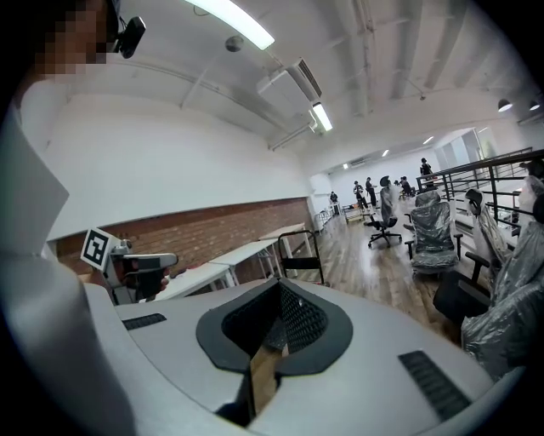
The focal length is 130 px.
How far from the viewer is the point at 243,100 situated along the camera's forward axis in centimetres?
180.7

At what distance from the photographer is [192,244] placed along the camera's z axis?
1382mm

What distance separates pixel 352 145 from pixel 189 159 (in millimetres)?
4246

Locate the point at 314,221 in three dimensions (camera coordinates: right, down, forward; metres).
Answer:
(1.308, 0.161, 4.525)

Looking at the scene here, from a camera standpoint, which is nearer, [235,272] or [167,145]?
[167,145]

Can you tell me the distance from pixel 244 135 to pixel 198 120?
1.02m

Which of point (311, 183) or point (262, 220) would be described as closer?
point (262, 220)

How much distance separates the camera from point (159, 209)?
1.06 metres

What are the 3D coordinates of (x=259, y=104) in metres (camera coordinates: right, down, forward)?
(-0.380, -2.266, 2.073)

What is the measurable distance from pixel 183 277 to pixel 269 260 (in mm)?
1512

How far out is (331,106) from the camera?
2.62 m

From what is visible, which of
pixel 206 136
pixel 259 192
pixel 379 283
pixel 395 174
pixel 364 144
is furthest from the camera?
pixel 395 174

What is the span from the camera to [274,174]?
9.780 feet

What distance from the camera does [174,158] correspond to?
124.2 cm

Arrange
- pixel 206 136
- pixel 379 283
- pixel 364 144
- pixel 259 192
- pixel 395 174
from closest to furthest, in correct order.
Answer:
pixel 379 283, pixel 206 136, pixel 259 192, pixel 364 144, pixel 395 174

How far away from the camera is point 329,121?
8.080 ft

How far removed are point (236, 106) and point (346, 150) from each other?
3.35 metres

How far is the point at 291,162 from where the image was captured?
3.91m

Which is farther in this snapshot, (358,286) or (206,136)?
(206,136)

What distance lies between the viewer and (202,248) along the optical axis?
147.4 centimetres

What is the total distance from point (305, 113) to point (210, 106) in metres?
1.76

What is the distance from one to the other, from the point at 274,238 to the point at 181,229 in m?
1.34

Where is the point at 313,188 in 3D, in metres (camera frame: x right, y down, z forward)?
(1.259, -1.045, 4.523)
